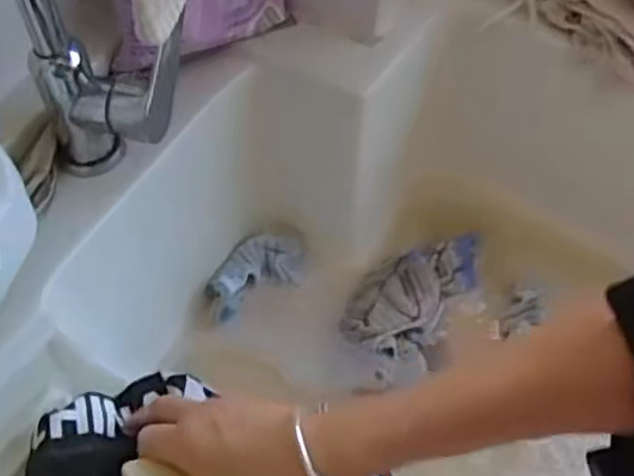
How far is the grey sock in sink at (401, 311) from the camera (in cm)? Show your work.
Edge pixels: (408, 249), (408, 382)
Actual span ≈ 12.5 cm
Apparent span = 382 − 249 = 133 px
Focal length ≈ 730 px
Depth = focal length × actual span ÷ apparent span = 730 × 12.5 ÷ 133 = 68.6 cm
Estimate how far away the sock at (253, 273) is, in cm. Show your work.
Edge pixels: (202, 299), (304, 241)
Actual span ≈ 11.1 cm
Apparent span = √((304 − 202)² + (299 − 241)²) = 117 px
Depth = focal length × actual span ÷ apparent span = 730 × 11.1 ÷ 117 = 69.3 cm
